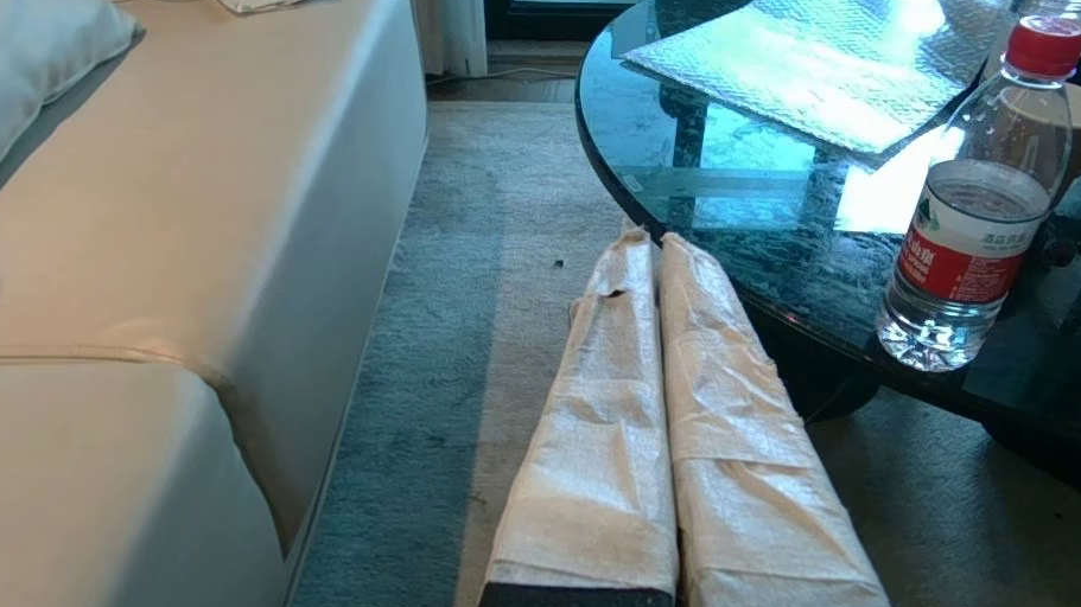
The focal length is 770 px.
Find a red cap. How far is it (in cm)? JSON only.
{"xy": [1045, 46], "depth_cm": 36.5}
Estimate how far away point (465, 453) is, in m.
0.975
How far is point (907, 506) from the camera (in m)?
0.923
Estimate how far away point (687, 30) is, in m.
0.904
